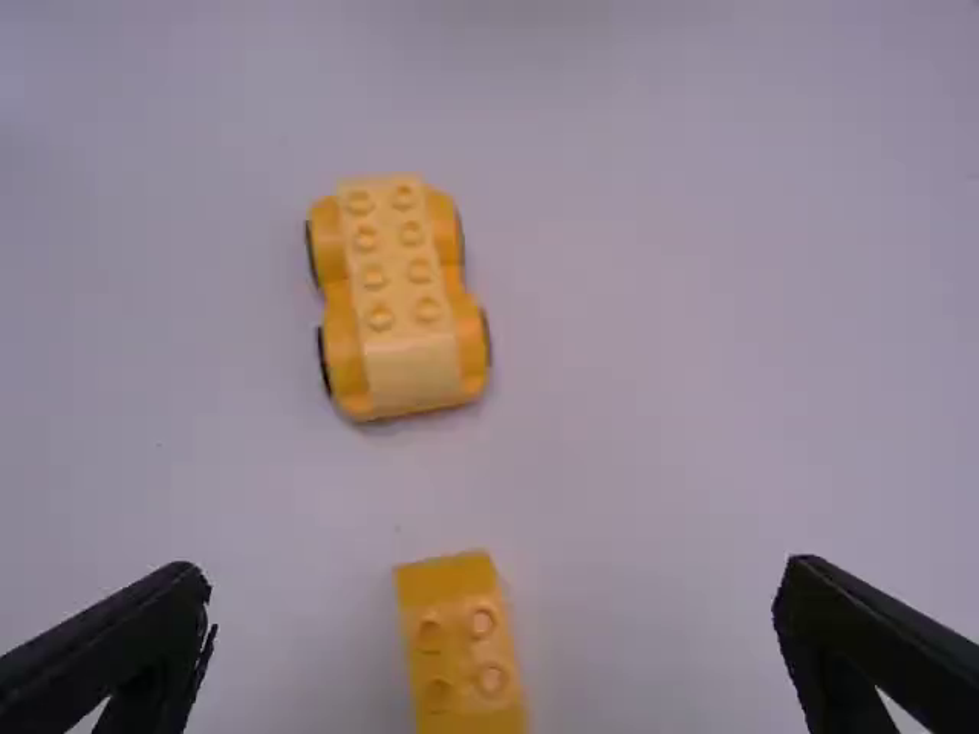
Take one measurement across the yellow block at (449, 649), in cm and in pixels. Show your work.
Physical span ≈ 3.2 cm
Endpoints: (406, 656), (513, 640)
Apparent span = √((513 - 406)² + (656 - 640)²) = 108 px
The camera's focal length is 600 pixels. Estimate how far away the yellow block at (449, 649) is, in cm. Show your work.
Distance = focal length · physical span / apparent span = 600 · 3.2 / 108 = 17.8 cm
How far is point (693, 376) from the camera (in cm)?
25.4
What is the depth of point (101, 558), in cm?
20.0
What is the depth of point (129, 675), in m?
0.076
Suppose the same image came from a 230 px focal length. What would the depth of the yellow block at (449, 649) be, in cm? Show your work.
Distance = focal length · physical span / apparent span = 230 · 3.2 / 108 = 6.8 cm
